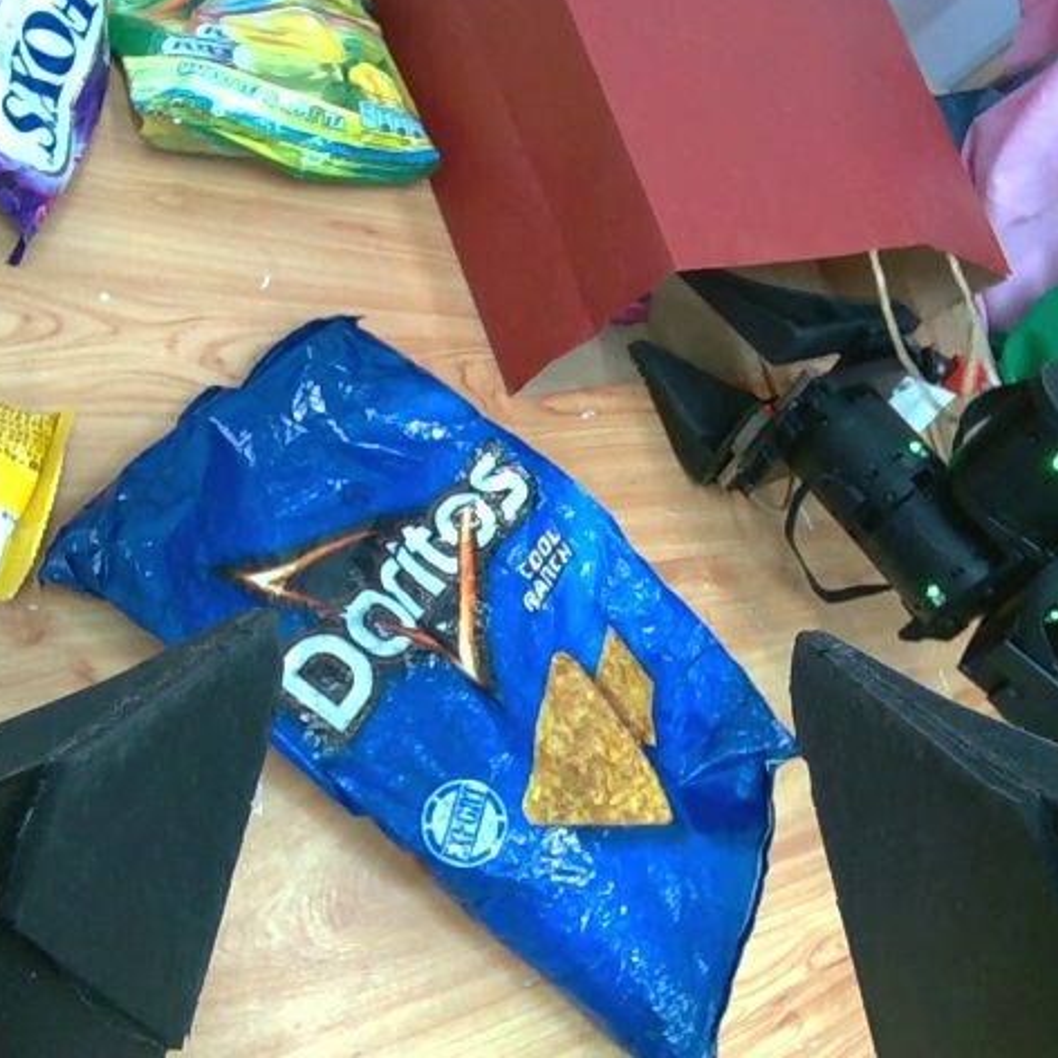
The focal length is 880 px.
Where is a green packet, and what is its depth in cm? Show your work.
Pixel: (245, 70)
Edge pixels: (128, 82), (402, 82)
Size in the image = 402 − 128 = 274 px
True size ≈ 11.8 cm
Depth = focal length × true size / size in the image = 880 × 11.8 / 274 = 37.9 cm
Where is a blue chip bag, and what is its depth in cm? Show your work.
Pixel: (505, 693)
Edge pixels: (177, 424), (758, 892)
Size in the image = √((758 − 177)² + (892 − 424)²) = 746 px
True size ≈ 29.3 cm
Depth = focal length × true size / size in the image = 880 × 29.3 / 746 = 34.6 cm
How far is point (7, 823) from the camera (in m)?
0.074
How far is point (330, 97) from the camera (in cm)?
36.5
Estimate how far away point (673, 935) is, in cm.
32.1
